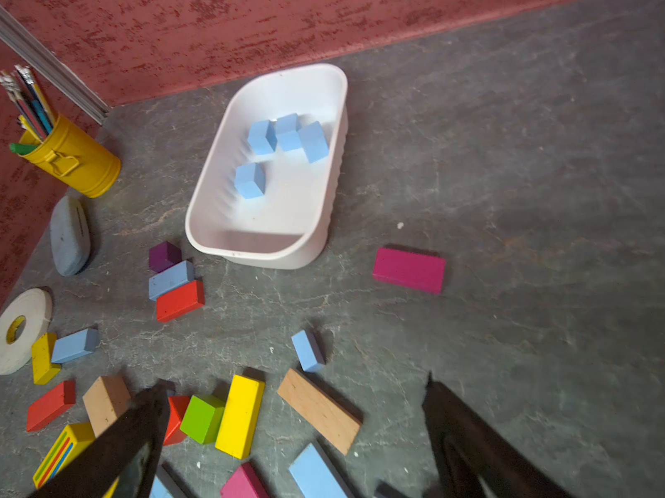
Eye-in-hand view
1. Is the Euclidean distance from the gripper fingertips to the long blue block near column 77, row 345 at most 20 centimetres? Reply YES or NO.
NO
2. To move the red block near column 58, row 400 onto the spot where the long blue block near column 77, row 345 is, which way and how far in camera left/right, up/down and forward/back? Use centimetres.
0.6 centimetres to the right, then 5.7 centimetres up, then 2.4 centimetres forward
3. The long blue block near column 77, row 345 doesn't move. Which way, right or left, does the blue cube near column 249, row 177 need to travel in the image to reach it?
left
4. Using the long blue block near column 77, row 345 as the origin, is the blue cube near column 249, row 177 up or down along the image's vertical axis?
up
